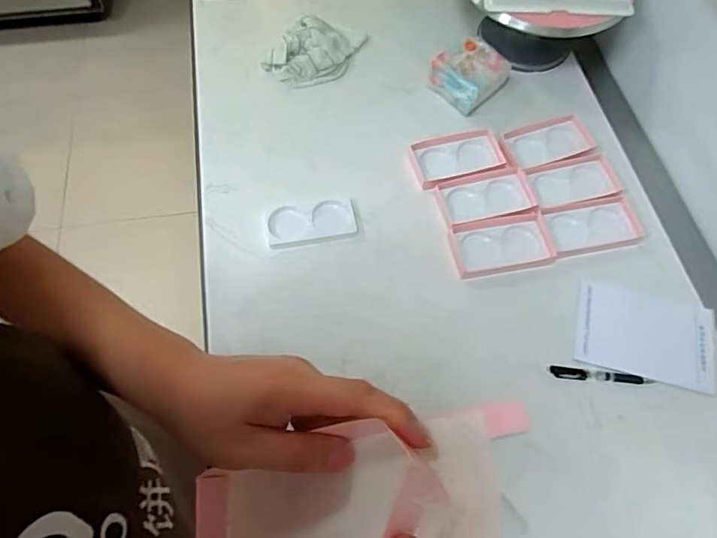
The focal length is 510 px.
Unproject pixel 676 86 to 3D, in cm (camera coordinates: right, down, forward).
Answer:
(52.8, -30.3, 85.3)

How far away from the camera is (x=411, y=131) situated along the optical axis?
85.8 cm

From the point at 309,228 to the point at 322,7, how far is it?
0.496 meters

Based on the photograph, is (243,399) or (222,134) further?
(222,134)

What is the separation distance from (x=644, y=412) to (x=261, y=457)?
0.586 meters

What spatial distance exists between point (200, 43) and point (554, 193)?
0.671 metres

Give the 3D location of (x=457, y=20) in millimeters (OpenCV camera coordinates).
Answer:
(192, -481, 994)

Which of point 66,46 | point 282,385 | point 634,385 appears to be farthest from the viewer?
point 66,46

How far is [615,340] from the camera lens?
72.3cm

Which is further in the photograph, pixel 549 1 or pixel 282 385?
pixel 549 1

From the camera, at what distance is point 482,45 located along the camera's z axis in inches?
35.68

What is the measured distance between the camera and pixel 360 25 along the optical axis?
994 mm

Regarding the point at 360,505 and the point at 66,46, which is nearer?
the point at 360,505

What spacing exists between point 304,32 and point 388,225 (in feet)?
1.370

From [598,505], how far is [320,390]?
1.668ft

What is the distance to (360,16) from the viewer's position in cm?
100.8

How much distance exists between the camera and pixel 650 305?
748 millimetres

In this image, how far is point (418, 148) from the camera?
0.848 meters

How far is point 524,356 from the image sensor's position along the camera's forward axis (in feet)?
2.358

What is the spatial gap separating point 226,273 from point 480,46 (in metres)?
0.592

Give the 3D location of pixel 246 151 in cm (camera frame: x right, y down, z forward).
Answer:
(-18.4, -19.4, 84.8)

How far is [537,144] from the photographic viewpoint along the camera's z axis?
873mm

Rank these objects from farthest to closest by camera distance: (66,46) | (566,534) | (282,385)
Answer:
(66,46) → (566,534) → (282,385)
